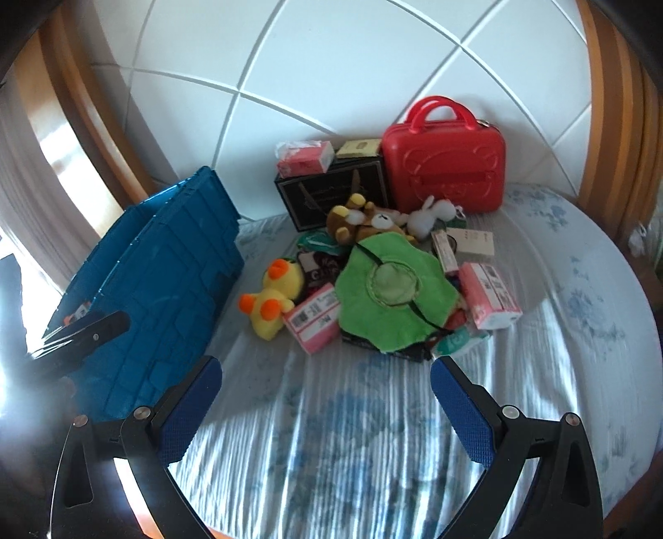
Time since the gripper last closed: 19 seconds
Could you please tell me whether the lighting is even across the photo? No, there is bright glare at the left edge while other parts are darker.
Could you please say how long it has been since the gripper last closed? It has been 19 seconds since the gripper last closed.
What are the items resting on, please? A table with a shiny floral cover
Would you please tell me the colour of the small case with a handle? Red
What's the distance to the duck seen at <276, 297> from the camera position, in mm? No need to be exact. Approximately 473 millimetres.
